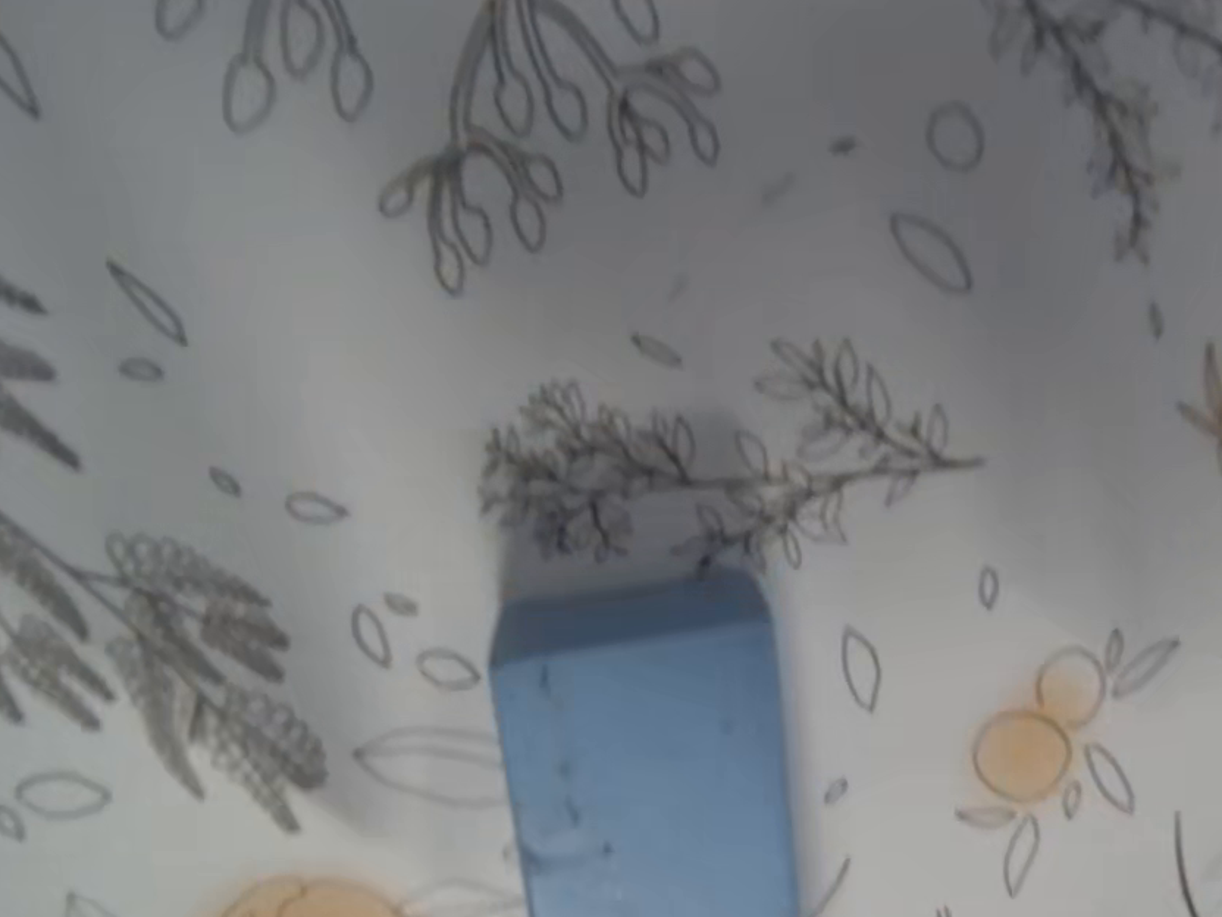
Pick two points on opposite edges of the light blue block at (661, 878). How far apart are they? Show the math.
Real span ~ 2.8 cm
Endpoints: (528, 899), (792, 859)
Span in the image = sqrt((792 - 528)**2 + (899 - 859)**2) = 267 px
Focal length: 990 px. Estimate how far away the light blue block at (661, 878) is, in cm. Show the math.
Depth = focal length * real span / span in the image = 990 * 2.8 / 267 = 10.4 cm
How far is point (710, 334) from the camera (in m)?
0.106
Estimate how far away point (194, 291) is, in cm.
9.7
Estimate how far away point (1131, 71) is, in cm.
10.6
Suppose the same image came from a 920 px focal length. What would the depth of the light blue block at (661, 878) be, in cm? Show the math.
Depth = focal length * real span / span in the image = 920 * 2.8 / 267 = 9.6 cm
